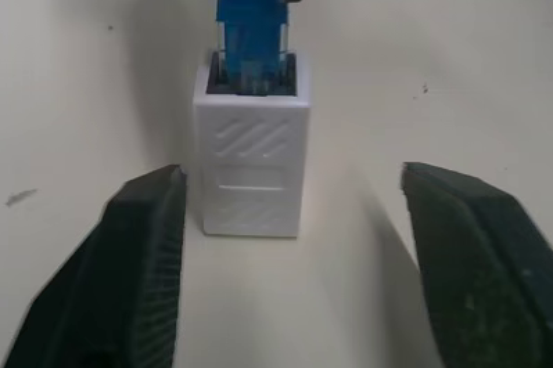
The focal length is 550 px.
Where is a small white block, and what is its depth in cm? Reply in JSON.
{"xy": [250, 136], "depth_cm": 10.0}
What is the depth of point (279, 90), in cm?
9.9
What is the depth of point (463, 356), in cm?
7.7
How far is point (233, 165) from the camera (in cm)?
10.5
